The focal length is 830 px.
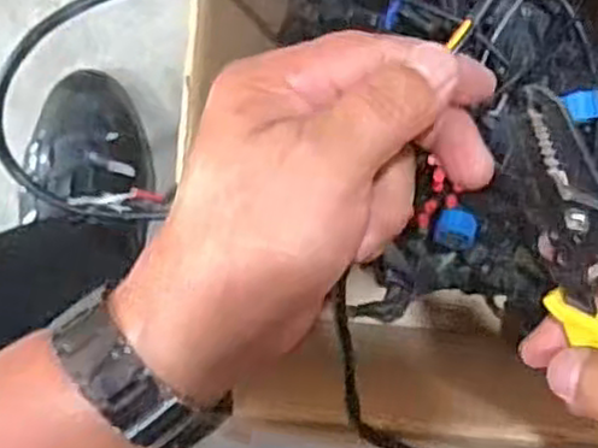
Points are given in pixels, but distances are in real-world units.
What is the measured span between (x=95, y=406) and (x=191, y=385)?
0.026 meters

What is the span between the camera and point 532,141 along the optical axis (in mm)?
286

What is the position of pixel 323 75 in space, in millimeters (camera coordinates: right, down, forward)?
(10, -48, 274)

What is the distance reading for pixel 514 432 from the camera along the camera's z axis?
0.446 m

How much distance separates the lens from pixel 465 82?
0.940 feet

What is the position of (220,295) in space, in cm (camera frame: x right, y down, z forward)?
(-2.0, 2.1, 25.5)

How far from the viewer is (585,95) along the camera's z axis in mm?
550

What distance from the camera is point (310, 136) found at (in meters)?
0.250

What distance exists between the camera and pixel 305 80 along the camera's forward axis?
10.71 inches

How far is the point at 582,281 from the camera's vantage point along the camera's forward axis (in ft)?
0.970

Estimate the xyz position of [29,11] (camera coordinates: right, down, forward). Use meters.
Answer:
(-0.214, -0.180, 0.793)

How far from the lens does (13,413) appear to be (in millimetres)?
260

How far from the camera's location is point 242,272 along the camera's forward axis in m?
0.253
